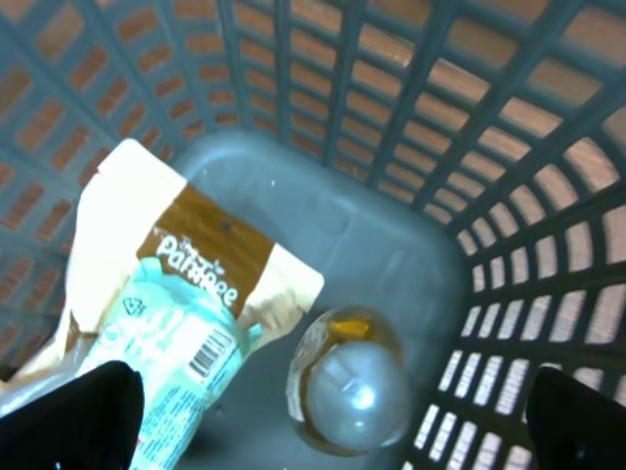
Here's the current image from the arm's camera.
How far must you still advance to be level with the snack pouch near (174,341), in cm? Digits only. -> 10.6
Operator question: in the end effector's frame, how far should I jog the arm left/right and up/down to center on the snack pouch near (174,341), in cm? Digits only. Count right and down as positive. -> [-8.2, 7.7]
